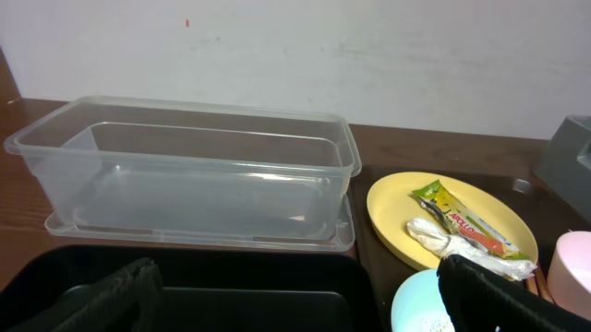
[request] i need the depth for the surface at (332,53)
Use centimeters. Return JSON.
[reply] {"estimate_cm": 54.3}
[request] Which of the two, the surface at (375,180) or the surface at (455,159), is further from the camera? Return JSON.
[reply] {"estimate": "surface at (455,159)"}
[request] Point to a plate, then give the depth in centimeters. Return JSON.
[reply] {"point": [392, 217], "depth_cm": 36.4}
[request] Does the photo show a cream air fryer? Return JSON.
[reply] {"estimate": false}
[request] Find a black tray and give the pixel. Return JSON.
[reply] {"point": [259, 285]}
